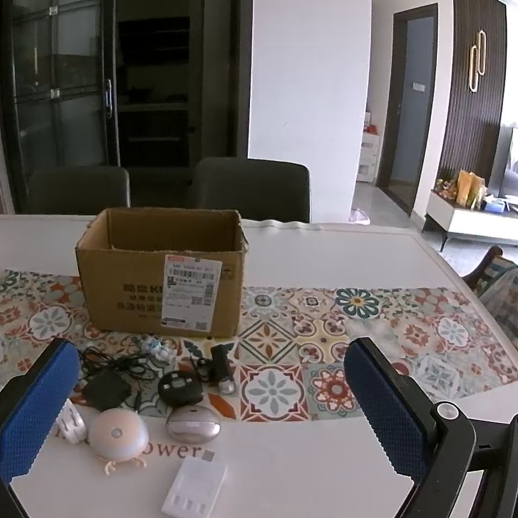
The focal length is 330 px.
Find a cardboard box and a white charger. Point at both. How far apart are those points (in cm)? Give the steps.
Cardboard box: pixel (163, 271), depth ~ 43.8 cm
White charger: pixel (193, 495), depth ~ 26.8 cm
Difference across the image ~ 22.8 cm
Depth difference = 43.8 - 26.8 = 17.0 cm
Straight-line distance = sqrt(difference across the image**2 + depth difference**2) = sqrt(22.8**2 + 17.0**2) = 28.4 cm
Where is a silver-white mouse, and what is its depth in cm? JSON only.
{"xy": [190, 423], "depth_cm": 33.8}
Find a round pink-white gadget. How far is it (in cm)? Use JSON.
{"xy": [118, 437], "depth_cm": 31.2}
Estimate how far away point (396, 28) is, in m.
2.65
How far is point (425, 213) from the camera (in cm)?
252.5
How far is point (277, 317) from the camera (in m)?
0.54
